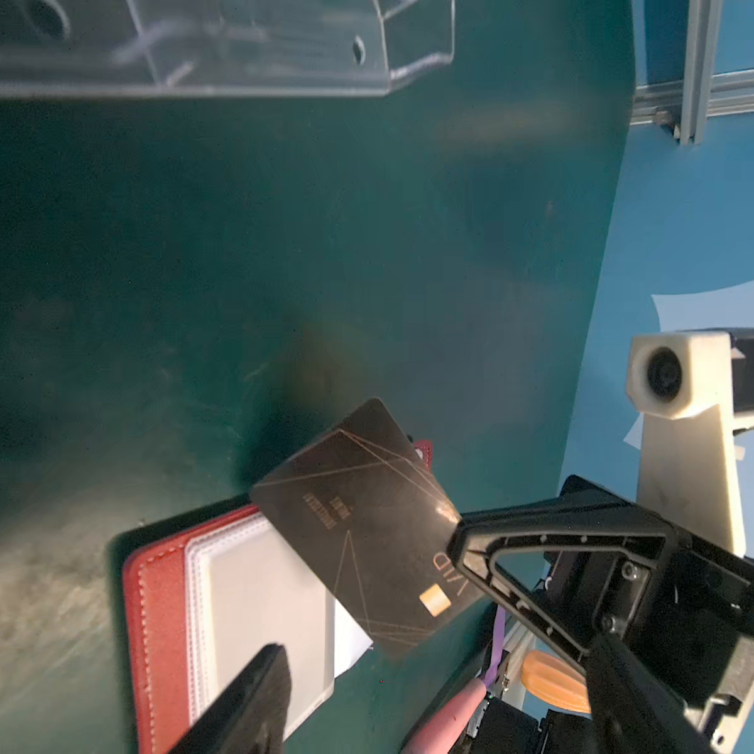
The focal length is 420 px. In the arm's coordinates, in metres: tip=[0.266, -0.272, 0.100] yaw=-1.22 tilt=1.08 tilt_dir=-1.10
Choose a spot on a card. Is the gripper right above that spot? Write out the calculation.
Card: at (357, 504)
Spot straight below the gripper: (205, 522)
Error right in the picture ≈ 0.031 m
Error up in the picture ≈ -0.002 m
Picture right, in the arm's axes = (cos(yaw), sin(yaw)) = (cos(-1.22), sin(-1.22)) = (0.344, -0.939)
Picture up, in the arm's axes = (-sin(yaw), cos(yaw)) = (0.939, 0.344)
Move = error right · picture right + error up · picture up = 0.031 · (0.344, -0.939) + (-0.002) · (0.939, 0.344) = (0.009, -0.030) m
New position = tip + move = (0.266, -0.272) + (0.009, -0.030) = (0.275, -0.302) m
Length of the move = √(0.009² + (-0.030)²) = 0.031 m
Lined up (within 0.02 m)? 0.031 ≥ 0.02, so no
